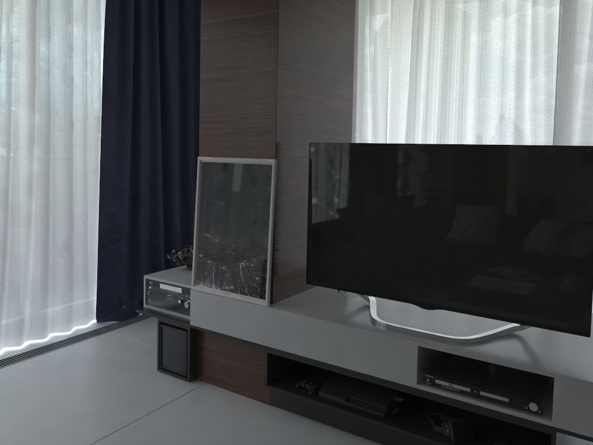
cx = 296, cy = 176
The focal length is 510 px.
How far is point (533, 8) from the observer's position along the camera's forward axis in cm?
315

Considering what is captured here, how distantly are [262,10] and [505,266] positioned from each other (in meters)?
1.58

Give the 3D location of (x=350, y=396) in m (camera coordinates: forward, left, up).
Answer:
(2.23, -0.23, -0.96)

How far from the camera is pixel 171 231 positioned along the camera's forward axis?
4.12 metres

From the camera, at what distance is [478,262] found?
209 cm

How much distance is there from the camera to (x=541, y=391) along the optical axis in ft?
6.19

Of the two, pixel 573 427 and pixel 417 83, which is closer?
pixel 573 427

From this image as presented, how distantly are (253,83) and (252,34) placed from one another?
0.78 feet

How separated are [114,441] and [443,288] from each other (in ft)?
5.06

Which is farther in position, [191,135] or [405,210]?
[191,135]

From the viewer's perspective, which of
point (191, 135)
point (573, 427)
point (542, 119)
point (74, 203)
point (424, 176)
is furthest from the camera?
point (191, 135)

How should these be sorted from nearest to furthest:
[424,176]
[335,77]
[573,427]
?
[573,427] < [424,176] < [335,77]

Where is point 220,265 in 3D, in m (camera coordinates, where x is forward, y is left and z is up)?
(2.61, 0.39, -0.45)

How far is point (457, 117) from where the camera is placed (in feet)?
11.4

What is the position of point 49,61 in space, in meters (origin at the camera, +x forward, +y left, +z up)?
(3.22, 1.55, 0.72)

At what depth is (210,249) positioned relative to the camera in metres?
2.65

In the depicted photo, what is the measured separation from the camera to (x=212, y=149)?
2656 mm

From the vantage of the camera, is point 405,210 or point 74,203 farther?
point 74,203

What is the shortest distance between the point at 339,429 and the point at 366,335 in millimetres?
501

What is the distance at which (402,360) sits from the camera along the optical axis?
2062 millimetres

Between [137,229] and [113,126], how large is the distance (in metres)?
0.79

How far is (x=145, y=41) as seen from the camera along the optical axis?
3.82 meters

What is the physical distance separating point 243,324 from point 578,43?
2518 mm
